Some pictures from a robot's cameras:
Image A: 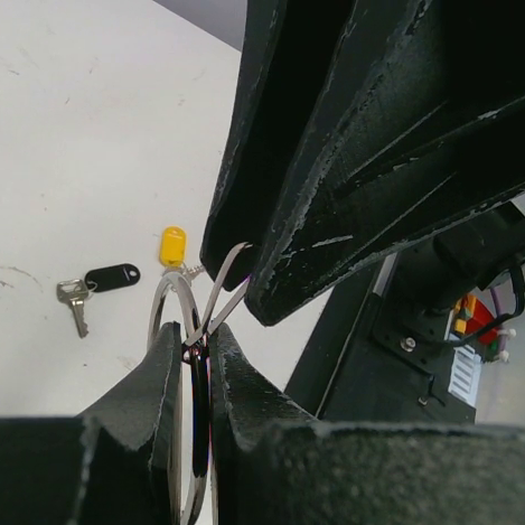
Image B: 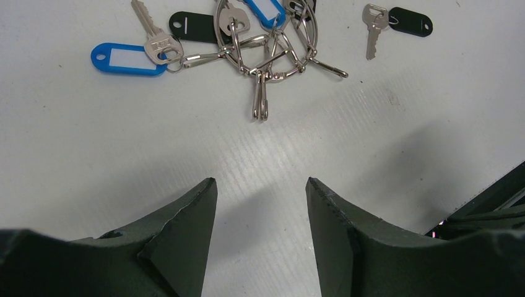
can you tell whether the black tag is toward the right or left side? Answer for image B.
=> right
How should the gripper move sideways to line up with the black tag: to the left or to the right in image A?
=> left
